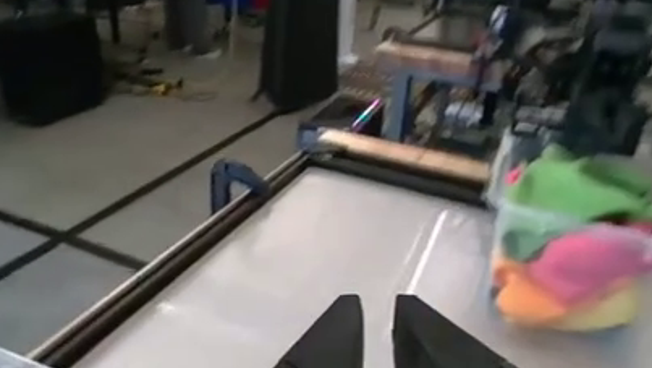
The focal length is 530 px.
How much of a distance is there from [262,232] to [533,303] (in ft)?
1.13

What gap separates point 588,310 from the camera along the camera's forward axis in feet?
1.66

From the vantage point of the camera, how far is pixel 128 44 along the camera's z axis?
486.9 cm

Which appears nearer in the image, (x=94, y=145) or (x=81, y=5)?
(x=94, y=145)

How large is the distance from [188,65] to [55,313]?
327.8 cm

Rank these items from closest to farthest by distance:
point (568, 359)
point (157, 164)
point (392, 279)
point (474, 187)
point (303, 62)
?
point (568, 359)
point (392, 279)
point (474, 187)
point (157, 164)
point (303, 62)

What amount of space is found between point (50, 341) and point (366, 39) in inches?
185.65

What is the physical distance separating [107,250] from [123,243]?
72 mm

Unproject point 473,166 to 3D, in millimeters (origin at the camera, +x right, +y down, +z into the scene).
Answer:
(253, -30, 902)

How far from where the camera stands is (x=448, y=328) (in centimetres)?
8.5

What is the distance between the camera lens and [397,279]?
609 mm

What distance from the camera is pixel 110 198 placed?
2528 millimetres

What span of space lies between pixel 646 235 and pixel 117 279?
6.123ft

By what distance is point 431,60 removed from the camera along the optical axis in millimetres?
1846

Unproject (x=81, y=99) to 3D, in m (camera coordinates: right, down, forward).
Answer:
(-1.653, -0.564, 3.624)

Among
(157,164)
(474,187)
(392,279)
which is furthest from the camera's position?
(157,164)

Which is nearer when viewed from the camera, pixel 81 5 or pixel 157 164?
pixel 157 164

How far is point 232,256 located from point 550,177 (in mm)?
370

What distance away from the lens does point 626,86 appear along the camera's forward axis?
1.806ft

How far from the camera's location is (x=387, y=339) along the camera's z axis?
518 mm

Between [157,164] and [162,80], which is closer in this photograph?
[157,164]

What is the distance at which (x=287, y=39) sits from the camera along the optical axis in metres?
3.64

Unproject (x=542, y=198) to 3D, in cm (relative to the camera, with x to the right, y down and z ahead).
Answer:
(21.8, 1.5, 52.3)
